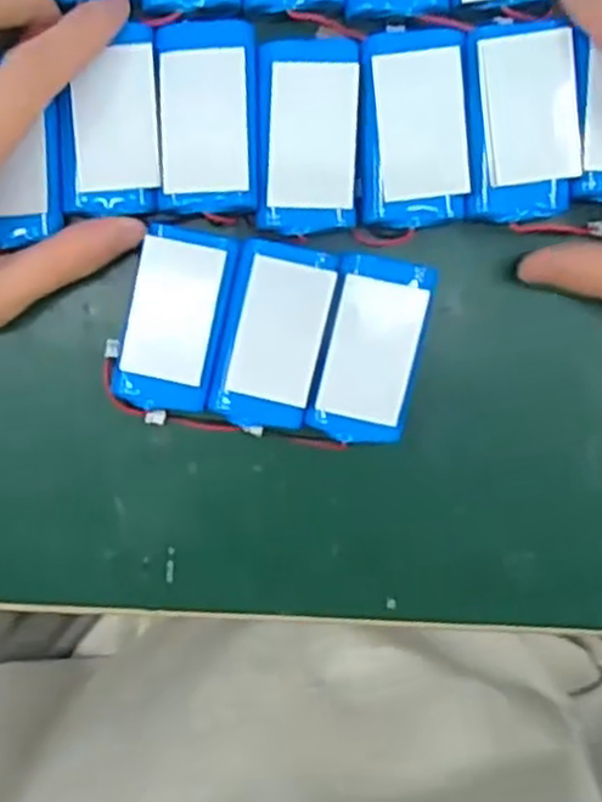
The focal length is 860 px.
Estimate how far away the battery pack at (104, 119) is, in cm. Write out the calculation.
Opposite edges: (126, 23), (134, 216)
Real size ≈ 7.1 cm
Size in pixels = √((134 - 126)² + (216 - 23)²) = 193 px
Depth = focal length · real size / size in pixels = 860 · 7.1 / 193 = 31.6 cm
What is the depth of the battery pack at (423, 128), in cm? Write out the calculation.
Opposite edges: (416, 31), (415, 230)
Real size ≈ 7.1 cm
Size in pixels = √((416 - 415)² + (230 - 31)²) = 199 px
Depth = focal length · real size / size in pixels = 860 · 7.1 / 199 = 30.7 cm
